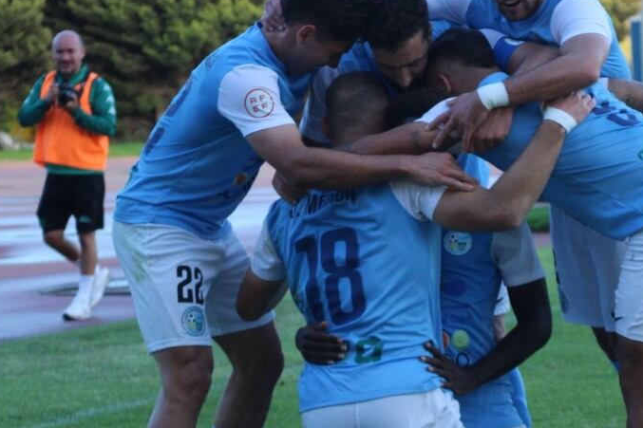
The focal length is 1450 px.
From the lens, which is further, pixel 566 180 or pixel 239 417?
pixel 239 417

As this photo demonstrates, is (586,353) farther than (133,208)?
Yes

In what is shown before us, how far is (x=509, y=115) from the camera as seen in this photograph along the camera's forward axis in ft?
14.1

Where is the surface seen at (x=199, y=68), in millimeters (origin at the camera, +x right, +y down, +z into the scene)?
(-401, -481, 4843)

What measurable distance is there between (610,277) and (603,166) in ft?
2.06

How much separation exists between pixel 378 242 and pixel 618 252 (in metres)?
0.97

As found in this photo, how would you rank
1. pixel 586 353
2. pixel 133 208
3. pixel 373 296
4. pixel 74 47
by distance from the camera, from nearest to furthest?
pixel 373 296, pixel 133 208, pixel 586 353, pixel 74 47

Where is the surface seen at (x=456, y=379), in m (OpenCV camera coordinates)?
(0.41, 0.50, 4.38)

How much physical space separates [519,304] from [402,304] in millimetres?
596

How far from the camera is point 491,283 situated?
478cm

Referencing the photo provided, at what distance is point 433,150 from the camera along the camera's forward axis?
4.33 metres

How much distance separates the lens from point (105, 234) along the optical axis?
1787 cm

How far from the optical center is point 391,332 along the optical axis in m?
4.23

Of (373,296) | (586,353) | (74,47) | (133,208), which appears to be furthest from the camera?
(74,47)

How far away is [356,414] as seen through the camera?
13.6 ft

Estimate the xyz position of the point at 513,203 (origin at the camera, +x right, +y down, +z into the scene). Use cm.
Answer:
(56, -3, 419)

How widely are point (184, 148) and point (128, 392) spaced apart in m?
3.65

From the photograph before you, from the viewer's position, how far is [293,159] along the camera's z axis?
4.38 metres

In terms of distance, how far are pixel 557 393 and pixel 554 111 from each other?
3.69m

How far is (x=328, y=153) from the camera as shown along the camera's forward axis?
4337 mm

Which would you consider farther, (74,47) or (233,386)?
(74,47)

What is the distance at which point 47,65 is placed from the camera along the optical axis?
45.2 m

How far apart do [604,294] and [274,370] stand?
1242 millimetres
